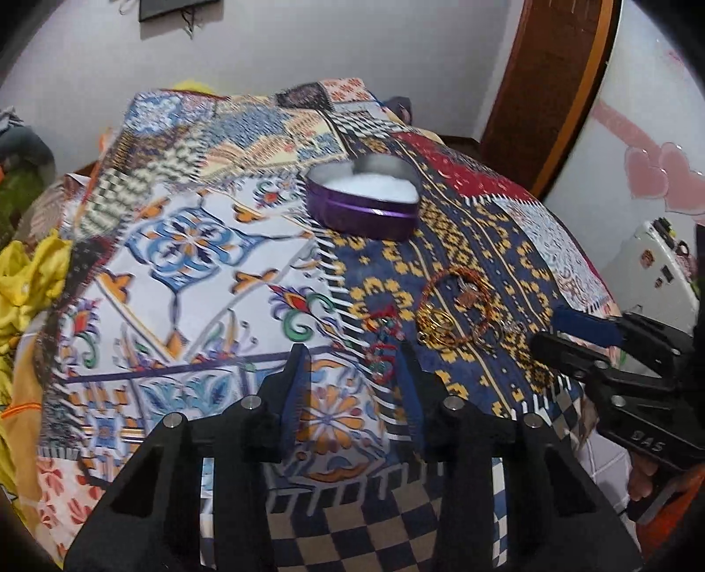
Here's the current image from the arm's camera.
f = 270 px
What depth does the camera see the surface at (x=424, y=290) at?
=> about 18.3 cm
Tell me how far into the scene the surface at (x=527, y=130) sits, measured from the camera.
=> about 137.2 cm
The surface at (x=136, y=339) and the surface at (x=506, y=137): which one is nearer to the camera?
=> the surface at (x=136, y=339)
The surface at (x=376, y=493) is how far from the camera?
=> about 8.8 cm
What's the distance from my viewpoint to the surface at (x=356, y=267)?
=> about 18.9 cm
The surface at (x=136, y=339) to the surface at (x=329, y=390), how far?
=> about 10.5 cm
What's the distance to the surface at (x=329, y=390) from the camera position?
=> about 12.2 cm
